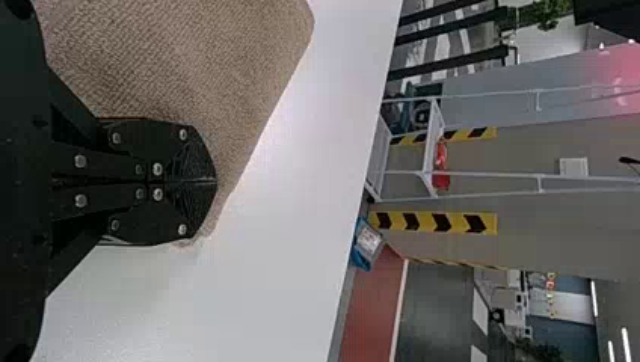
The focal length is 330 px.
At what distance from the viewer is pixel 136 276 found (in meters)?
0.19

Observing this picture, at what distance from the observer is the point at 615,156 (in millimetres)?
1676

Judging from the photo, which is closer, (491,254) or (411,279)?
(491,254)

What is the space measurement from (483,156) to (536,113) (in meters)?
0.40

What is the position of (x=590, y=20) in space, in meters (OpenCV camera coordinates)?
(1.252, -0.751, 1.532)

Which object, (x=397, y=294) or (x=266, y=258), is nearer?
(x=266, y=258)

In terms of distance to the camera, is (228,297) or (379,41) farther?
(379,41)

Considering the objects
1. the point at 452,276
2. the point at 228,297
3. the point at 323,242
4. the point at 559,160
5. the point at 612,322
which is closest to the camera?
the point at 228,297

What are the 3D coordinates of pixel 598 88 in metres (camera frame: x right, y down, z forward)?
(1.556, -0.521, 1.847)

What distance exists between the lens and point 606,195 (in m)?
1.60

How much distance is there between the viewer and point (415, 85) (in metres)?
2.65

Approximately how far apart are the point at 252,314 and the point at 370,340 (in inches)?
91.96

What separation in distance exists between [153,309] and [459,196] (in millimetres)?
1915

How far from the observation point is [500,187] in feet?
6.19

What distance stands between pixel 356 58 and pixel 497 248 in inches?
78.99

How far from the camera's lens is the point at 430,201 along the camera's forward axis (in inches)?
79.89

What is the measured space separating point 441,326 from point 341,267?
4060 millimetres

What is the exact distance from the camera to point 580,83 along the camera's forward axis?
197.9cm

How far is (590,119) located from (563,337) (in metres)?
12.70

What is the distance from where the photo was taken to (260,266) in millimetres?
275

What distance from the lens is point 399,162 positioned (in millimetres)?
2340

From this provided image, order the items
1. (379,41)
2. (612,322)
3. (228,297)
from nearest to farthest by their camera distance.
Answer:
(228,297) → (379,41) → (612,322)

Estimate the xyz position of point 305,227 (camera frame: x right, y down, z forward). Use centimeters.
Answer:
(-1.9, 4.7, 32.7)
